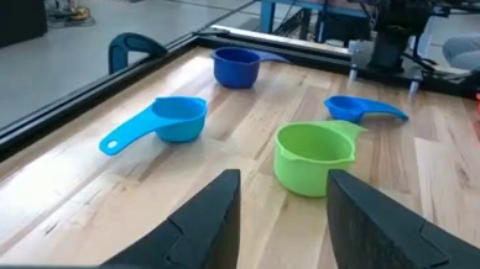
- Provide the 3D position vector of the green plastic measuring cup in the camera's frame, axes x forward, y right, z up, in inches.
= (17.2, 2.7, -1.1)
